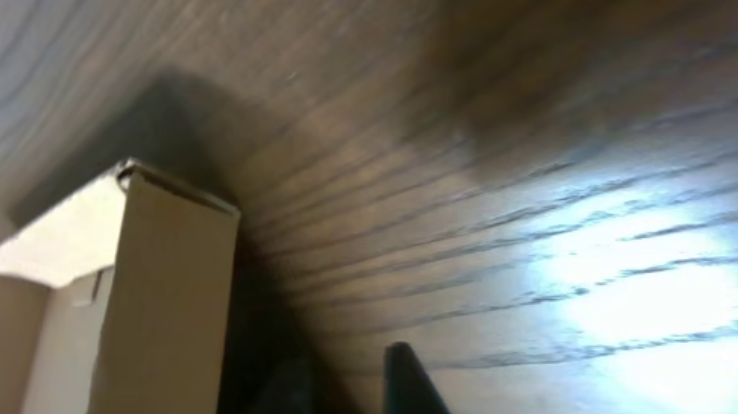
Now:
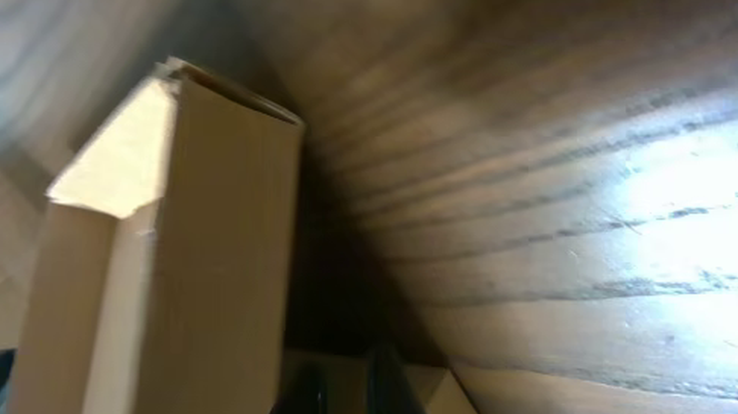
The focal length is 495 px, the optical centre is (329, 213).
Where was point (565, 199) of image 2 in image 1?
[458, 285]
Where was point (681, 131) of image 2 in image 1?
[530, 239]
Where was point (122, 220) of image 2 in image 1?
[57, 290]
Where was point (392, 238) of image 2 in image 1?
[318, 314]
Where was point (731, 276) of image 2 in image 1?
[576, 349]
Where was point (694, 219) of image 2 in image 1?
[547, 305]
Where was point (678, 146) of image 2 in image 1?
[530, 250]
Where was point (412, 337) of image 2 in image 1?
[337, 403]
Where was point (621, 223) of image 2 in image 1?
[502, 306]
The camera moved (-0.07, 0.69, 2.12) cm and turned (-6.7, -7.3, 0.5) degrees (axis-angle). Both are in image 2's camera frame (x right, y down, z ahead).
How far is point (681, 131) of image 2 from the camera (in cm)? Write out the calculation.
Match in image 1: (530, 239)
Lens distortion: small
Corrected for the turn = (530, 239) rotated by (6.7, 7.3, -0.5) degrees = (608, 179)
Parallax in x = 608 - 681 = -73 px
Pixels from centre = 608 - 329 = 279 px
Depth = (focal length * move right - pixels from centre * move ahead) / parallax = (495 * (-0.07) - 279 * 2.12) / (-73) = (-34.65 - 591.48) / (-73) = -626.13 / (-73) = 8.6 cm
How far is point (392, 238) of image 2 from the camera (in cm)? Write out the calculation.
Match in image 1: (318, 314)
Lens distortion: small
Corrected for the turn = (318, 314) rotated by (6.7, 7.3, -0.5) degrees = (382, 255)
Parallax in y = 255 - 238 = 17 px
Pixels from centre = 255 - 213 = 42 px
Depth = (focal length * move down - pixels from centre * move ahead) / parallax = (495 * 0.69 - 42 * 2.12) / 17 = (341.55 - 89.04) / 17 = 252.51 / 17 = 14.9 cm
